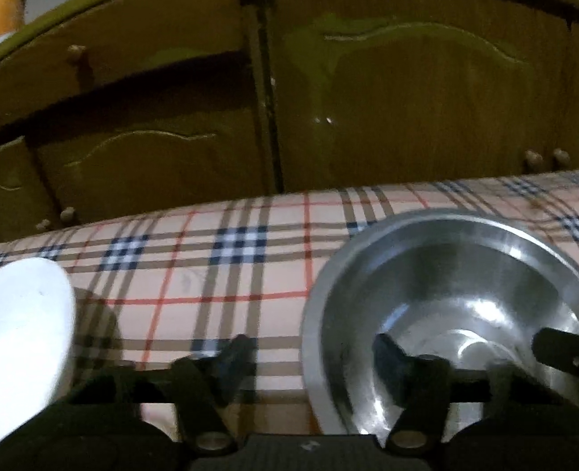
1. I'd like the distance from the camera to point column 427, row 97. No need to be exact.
16 inches.
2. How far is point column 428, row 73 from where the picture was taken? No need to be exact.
15 inches.
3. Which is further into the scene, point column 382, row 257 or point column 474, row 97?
Point column 474, row 97.
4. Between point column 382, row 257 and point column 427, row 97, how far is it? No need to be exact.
13 inches.
